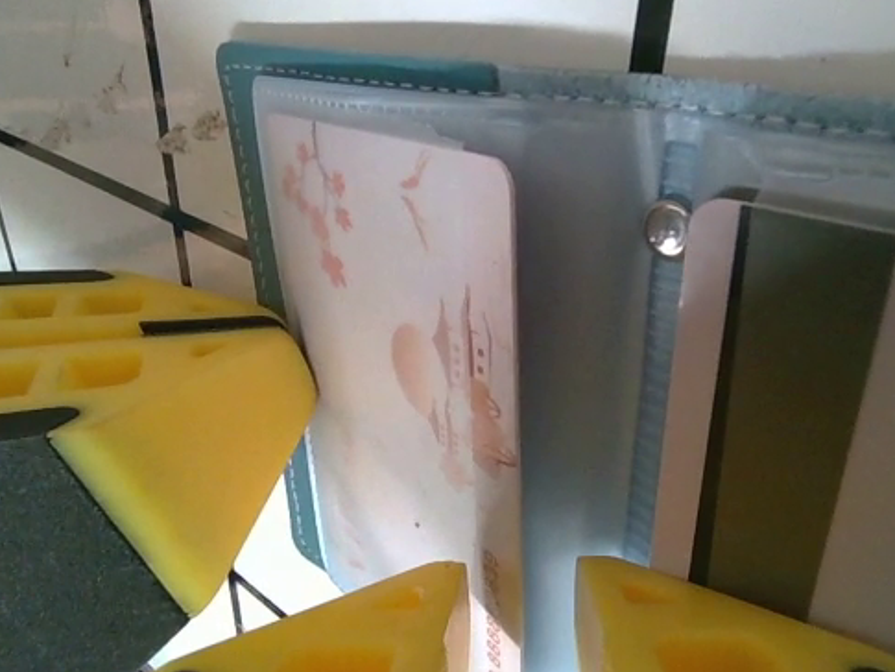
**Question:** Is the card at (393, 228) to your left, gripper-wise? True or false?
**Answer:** true

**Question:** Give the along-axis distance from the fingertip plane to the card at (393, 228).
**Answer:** Around 21mm forward.

